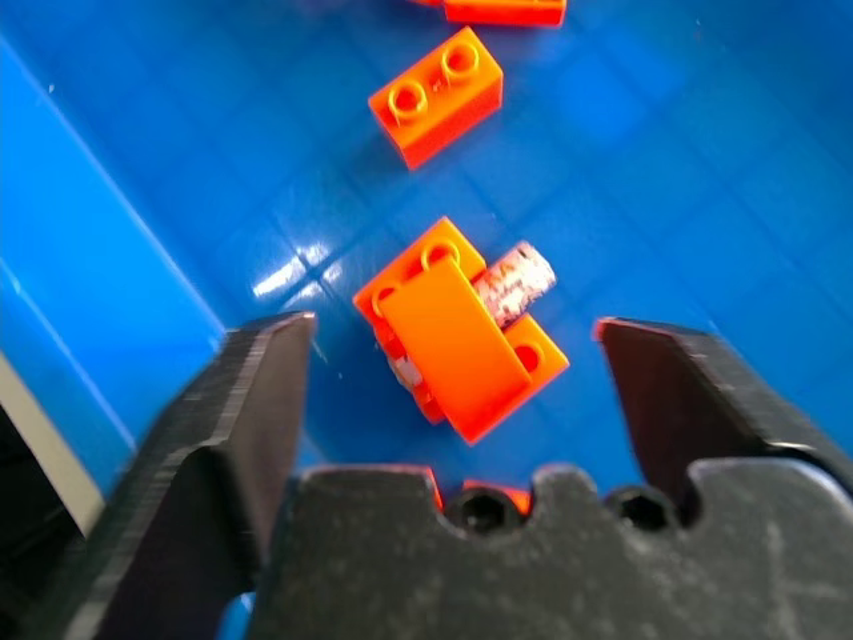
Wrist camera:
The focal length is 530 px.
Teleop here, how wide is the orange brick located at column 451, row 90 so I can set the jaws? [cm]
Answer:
2.1 cm
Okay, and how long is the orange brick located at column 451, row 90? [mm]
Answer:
33 mm
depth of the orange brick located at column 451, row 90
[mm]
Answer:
135 mm
